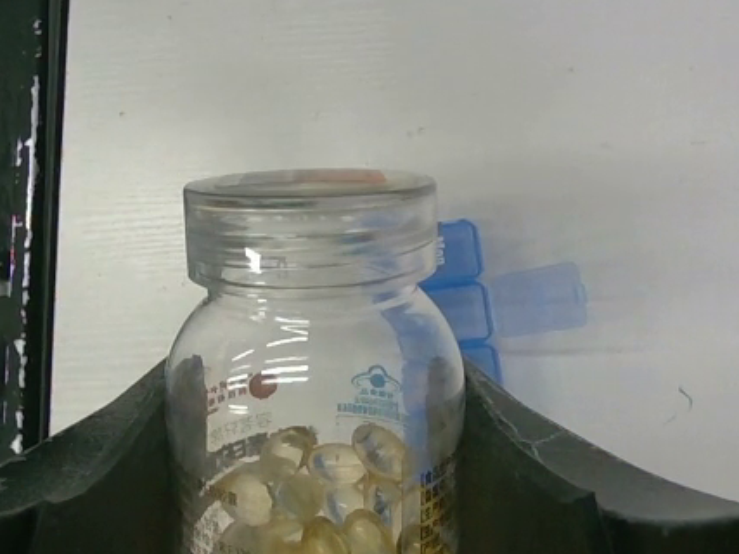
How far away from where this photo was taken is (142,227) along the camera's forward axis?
1.121ft

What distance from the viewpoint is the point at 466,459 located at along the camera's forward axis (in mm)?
116

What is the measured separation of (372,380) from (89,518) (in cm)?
4.0

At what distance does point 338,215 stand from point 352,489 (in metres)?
0.038

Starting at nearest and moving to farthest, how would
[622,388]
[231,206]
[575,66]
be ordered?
[231,206] → [622,388] → [575,66]

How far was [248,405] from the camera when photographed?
9.4cm

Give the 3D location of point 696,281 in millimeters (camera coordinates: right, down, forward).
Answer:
(152, 2, 324)

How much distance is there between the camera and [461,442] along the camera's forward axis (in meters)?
0.117

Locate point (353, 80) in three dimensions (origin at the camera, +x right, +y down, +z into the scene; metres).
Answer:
(-0.008, -0.101, 0.350)

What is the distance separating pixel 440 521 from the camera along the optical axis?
0.347 feet

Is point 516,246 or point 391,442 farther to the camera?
point 516,246

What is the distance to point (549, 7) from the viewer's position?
35.2cm

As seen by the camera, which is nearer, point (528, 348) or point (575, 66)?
point (528, 348)

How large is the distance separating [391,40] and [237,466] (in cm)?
30.0

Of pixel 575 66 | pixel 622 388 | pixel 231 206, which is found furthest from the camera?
pixel 575 66

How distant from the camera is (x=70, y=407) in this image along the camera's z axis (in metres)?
0.327

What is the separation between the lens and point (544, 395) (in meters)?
0.317

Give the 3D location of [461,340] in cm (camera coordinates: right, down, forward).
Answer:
(4.0, 2.8, 30.4)

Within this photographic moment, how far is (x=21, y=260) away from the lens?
340 mm

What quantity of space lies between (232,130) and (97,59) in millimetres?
89

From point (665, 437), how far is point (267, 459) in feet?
0.879

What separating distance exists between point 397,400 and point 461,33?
0.296 meters

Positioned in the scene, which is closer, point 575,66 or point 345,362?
point 345,362
